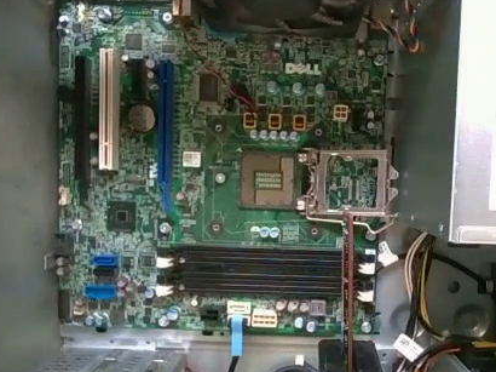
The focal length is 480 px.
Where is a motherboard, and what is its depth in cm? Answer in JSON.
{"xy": [219, 153], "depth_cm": 36.2}
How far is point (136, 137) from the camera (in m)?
0.359
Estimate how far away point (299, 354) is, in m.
0.392
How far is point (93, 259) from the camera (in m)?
0.359
